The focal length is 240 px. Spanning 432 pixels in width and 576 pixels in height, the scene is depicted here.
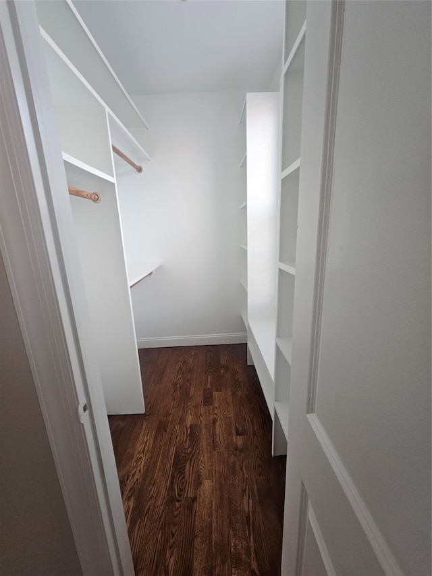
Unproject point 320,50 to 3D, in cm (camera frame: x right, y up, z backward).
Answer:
(21, 47, -48)

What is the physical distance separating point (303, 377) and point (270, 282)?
5.01 ft

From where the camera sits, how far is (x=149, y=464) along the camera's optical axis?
149 centimetres

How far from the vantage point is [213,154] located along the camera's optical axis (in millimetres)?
2438

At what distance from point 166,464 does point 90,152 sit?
6.40 ft

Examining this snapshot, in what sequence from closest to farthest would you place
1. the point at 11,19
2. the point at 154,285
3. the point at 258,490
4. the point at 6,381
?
the point at 11,19 < the point at 6,381 < the point at 258,490 < the point at 154,285

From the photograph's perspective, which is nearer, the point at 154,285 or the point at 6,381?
the point at 6,381

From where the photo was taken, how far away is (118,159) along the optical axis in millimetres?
2123

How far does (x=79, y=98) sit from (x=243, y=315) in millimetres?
2185

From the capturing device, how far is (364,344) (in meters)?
0.39

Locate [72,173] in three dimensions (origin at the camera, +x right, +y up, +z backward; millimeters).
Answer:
(-768, 615, -1287)

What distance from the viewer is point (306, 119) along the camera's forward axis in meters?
0.56

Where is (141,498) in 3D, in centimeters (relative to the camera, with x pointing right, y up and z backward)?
(-41, -114, -131)

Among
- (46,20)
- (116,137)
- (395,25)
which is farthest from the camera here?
(116,137)

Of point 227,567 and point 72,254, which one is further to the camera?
point 227,567

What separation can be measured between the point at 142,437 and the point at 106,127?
6.60 feet

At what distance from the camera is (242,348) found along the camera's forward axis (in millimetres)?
2848

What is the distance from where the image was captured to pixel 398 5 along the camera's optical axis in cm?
29

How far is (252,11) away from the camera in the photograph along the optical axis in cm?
142

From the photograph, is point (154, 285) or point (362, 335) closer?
point (362, 335)

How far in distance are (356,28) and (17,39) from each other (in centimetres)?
65

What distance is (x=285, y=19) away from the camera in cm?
95

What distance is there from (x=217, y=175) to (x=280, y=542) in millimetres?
2720
